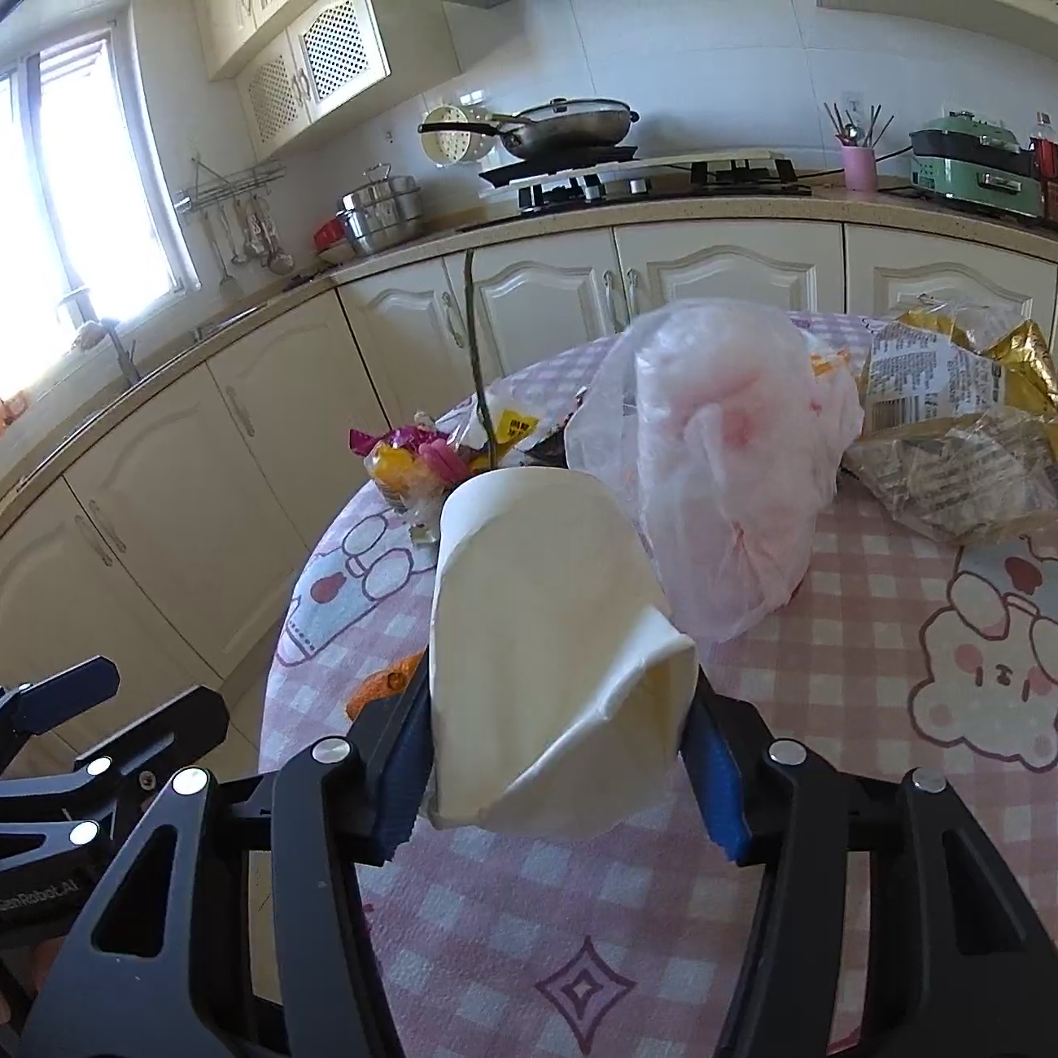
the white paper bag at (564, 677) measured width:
5.4 centimetres
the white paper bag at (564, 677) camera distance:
9.9 centimetres
